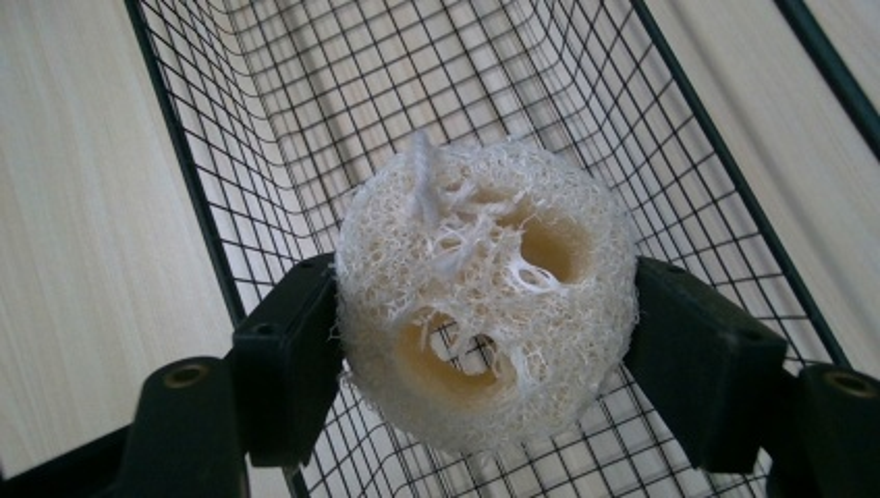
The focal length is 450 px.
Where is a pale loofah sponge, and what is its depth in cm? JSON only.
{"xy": [486, 252], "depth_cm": 7.3}
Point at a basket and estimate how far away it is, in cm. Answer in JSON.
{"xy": [301, 84], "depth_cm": 22.8}
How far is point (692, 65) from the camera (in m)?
0.206
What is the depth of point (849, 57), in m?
0.199
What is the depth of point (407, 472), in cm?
19.7
